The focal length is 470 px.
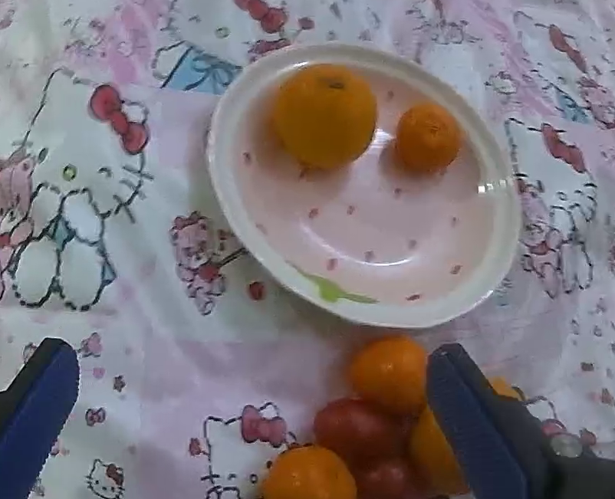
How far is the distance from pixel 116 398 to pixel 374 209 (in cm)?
18.4

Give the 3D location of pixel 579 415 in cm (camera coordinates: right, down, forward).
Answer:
(17.4, 10.6, 25.1)

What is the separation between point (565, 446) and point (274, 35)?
1.047 ft

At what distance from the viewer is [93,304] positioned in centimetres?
20.2

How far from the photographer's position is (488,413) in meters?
0.086

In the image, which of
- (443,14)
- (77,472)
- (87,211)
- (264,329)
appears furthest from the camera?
(443,14)

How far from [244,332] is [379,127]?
0.555 feet

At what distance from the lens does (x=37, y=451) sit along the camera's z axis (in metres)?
0.080

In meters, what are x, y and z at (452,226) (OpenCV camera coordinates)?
(0.095, -0.014, 0.297)

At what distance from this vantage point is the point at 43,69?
0.235m

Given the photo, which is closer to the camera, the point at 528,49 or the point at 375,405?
the point at 375,405

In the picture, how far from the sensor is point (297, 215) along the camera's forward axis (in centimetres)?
27.2

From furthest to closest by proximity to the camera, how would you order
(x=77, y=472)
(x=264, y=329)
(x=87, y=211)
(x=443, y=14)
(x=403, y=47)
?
1. (x=443, y=14)
2. (x=403, y=47)
3. (x=264, y=329)
4. (x=87, y=211)
5. (x=77, y=472)

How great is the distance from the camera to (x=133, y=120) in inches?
9.80

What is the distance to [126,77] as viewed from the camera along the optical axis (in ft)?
0.847

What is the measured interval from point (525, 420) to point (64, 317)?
0.192 m

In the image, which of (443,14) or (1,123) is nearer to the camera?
(1,123)

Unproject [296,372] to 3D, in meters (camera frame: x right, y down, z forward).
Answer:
(-0.005, 0.062, 0.234)

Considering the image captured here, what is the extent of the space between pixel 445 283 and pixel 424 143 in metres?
0.089

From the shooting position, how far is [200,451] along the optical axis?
0.651ft

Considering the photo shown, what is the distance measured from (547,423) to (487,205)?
14.7 centimetres

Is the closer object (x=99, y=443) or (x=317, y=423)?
(x=99, y=443)

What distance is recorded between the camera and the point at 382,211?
0.952 feet
